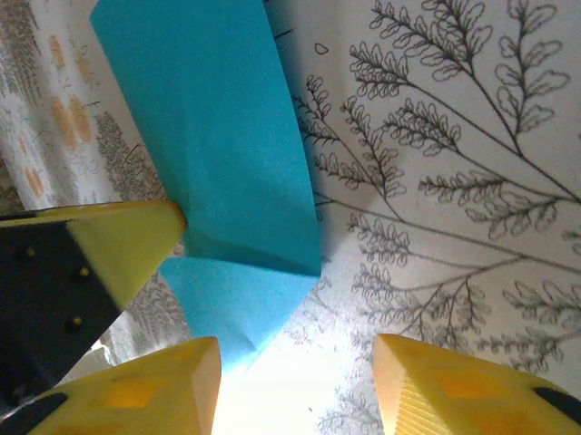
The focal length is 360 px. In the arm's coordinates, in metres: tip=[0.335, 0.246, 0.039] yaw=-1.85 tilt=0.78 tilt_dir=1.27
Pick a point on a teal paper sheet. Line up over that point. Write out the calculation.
Teal paper sheet: pixel (196, 65)
Spot straight below the gripper: (355, 306)
Gap right in the image ≈ -0.061 m
Gap up in the image ≈ 0.069 m
Image right, in the arm's axes = (cos(yaw), sin(yaw)) = (cos(-1.85), sin(-1.85)) = (-0.276, -0.961)
Image up, in the arm's axes = (-sin(yaw), cos(yaw)) = (0.961, -0.276)
Move = gap right · image right + gap up · image up = -0.061 · (-0.276, -0.961) + 0.069 · (0.961, -0.276) = (0.083, 0.040) m
New position = tip + move = (0.335, 0.246) + (0.083, 0.040) = (0.418, 0.286) m
Length of the move = √(0.083² + 0.040²) = 0.092 m
Lined up to begin with (within 0.02 m)? 0.092 ≥ 0.02, so no
